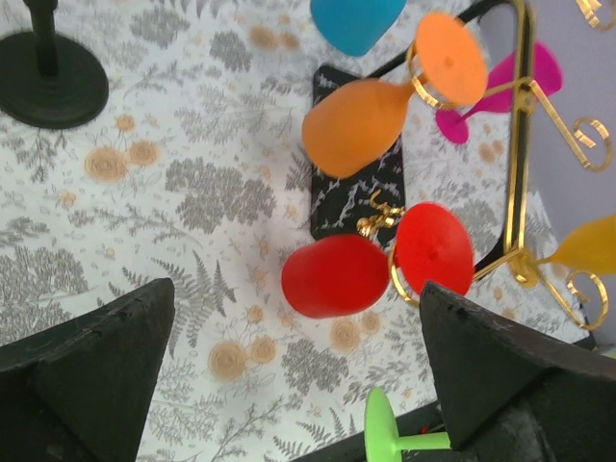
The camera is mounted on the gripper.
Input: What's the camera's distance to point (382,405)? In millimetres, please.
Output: 270mm
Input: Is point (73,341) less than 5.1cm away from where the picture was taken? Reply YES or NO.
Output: NO
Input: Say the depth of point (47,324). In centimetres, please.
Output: 35.8cm
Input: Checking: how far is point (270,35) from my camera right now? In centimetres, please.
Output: 58.0cm
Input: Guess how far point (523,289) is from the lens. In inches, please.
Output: 26.5in
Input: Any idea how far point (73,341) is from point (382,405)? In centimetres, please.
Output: 22.7cm
